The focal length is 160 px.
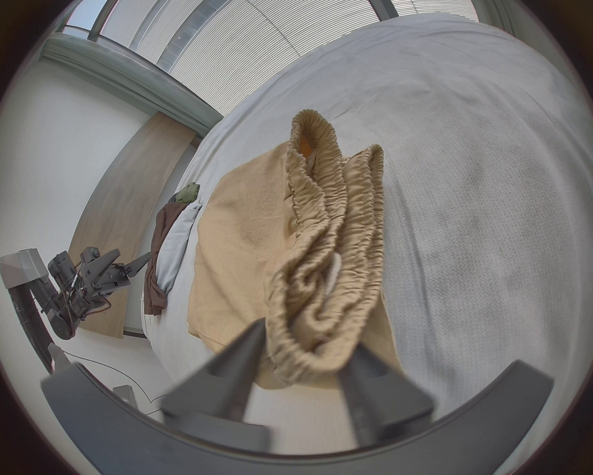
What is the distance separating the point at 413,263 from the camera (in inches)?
3.54

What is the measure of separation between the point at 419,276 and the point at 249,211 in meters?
0.153

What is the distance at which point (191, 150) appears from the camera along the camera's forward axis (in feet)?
3.427

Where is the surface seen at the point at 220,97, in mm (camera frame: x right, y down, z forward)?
(-555, -1037, 875)

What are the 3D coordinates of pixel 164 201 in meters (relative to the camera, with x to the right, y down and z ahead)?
(-0.837, -0.233, 0.827)

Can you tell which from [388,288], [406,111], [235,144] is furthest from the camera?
[235,144]

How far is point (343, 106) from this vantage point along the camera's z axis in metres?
0.183

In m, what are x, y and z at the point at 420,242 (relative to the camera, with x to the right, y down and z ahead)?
(0.083, 0.003, 0.091)

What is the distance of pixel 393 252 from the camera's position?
3.94 inches

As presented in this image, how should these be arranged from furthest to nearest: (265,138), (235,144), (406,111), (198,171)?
1. (198,171)
2. (235,144)
3. (265,138)
4. (406,111)

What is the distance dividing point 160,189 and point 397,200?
1.200 metres

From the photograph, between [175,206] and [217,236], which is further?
[175,206]

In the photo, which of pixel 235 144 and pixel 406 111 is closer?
pixel 406 111

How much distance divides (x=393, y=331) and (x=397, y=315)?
0.010m

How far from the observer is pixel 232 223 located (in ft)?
0.534

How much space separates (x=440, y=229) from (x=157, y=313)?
61.7 centimetres

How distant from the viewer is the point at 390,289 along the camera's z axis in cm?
9.4

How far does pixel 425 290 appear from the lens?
3.13 inches

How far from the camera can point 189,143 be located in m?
0.992

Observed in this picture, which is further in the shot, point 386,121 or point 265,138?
point 265,138

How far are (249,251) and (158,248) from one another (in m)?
0.471

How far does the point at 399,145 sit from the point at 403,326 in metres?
0.148

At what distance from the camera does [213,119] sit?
0.979 meters
